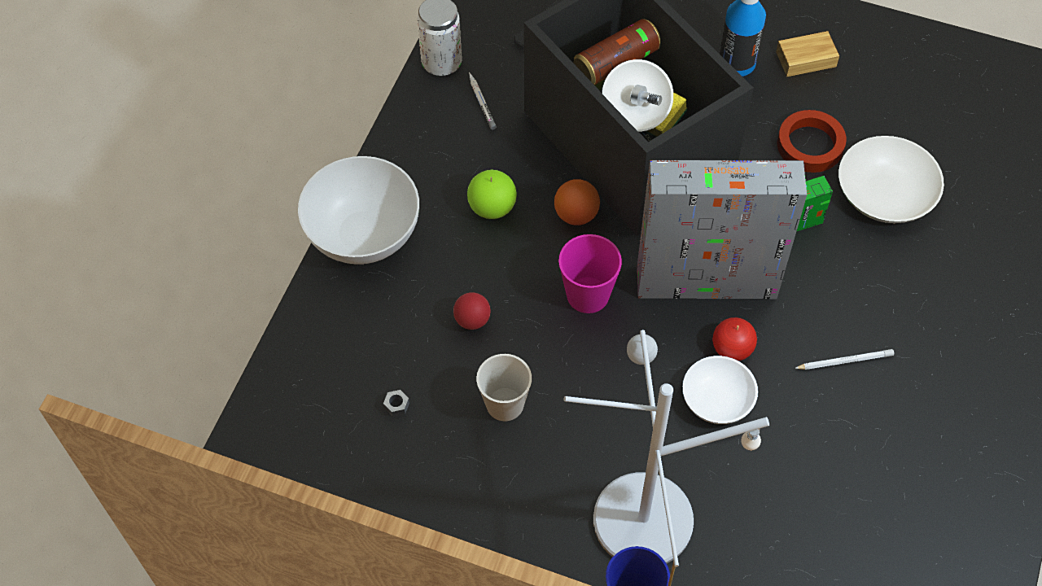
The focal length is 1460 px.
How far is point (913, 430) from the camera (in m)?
2.104
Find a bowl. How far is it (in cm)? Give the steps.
Position in the image: (720, 390)
Edge pixels: (683, 390), (757, 390)
Size in the image = 757 - 683 = 74 px
Actual size: about 10.7 cm
Depth = focal length * actual size / size in the image = 1460 * 10.7 / 74 = 211.1 cm
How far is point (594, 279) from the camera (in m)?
2.231
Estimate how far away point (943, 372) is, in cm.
215.1
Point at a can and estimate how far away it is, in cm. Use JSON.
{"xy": [618, 50], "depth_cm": 220.7}
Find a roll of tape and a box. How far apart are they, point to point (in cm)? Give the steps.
Roll of tape: pixel (815, 122), depth: about 236.9 cm
Box: pixel (719, 228), depth: about 204.8 cm
Gap across the image: about 27.3 cm
Depth gap = 236.9 - 204.8 = 32.1 cm
Total distance = sqrt(gap across the image^2 + depth gap^2) = sqrt(27.3^2 + 32.1^2) = 42.1 cm
